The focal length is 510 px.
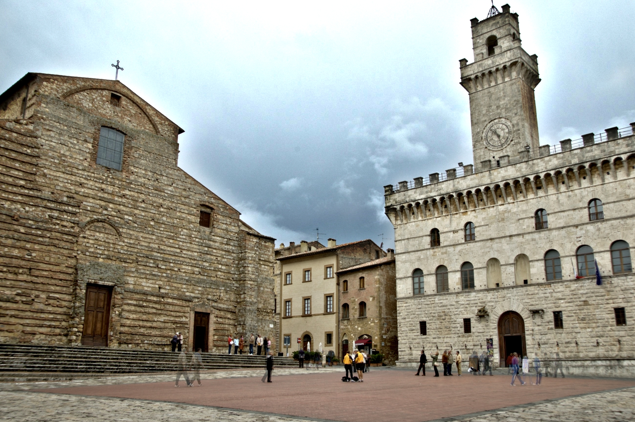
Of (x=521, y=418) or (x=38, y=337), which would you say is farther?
(x=38, y=337)

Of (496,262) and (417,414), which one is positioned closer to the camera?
(417,414)

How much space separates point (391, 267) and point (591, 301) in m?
14.6

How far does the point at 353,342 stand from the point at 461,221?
12660 mm

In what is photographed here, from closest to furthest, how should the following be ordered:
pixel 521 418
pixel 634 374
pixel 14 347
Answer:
pixel 521 418 → pixel 14 347 → pixel 634 374

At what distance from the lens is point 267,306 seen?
3122 cm

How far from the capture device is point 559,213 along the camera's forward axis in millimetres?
28562

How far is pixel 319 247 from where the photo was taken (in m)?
51.0

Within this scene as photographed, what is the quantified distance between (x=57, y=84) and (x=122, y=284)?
10.5 metres

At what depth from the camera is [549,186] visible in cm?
2909

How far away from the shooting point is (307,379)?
63.0 feet

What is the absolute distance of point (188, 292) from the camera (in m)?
28.2

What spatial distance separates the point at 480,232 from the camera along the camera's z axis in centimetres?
3150

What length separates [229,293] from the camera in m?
30.2

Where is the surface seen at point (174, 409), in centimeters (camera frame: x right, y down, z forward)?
(-258, 357, 905)

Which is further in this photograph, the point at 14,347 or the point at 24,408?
the point at 14,347

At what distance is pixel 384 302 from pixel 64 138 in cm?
2364

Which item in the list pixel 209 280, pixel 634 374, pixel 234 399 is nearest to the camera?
pixel 234 399

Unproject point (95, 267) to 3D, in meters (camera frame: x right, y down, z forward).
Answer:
(-10.76, 2.73, 24.46)

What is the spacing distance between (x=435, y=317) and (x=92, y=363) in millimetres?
20447

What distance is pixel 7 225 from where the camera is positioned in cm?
2170

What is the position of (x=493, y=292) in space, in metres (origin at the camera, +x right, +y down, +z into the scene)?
(10.45, 4.83, 30.11)

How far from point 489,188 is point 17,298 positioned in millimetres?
25790
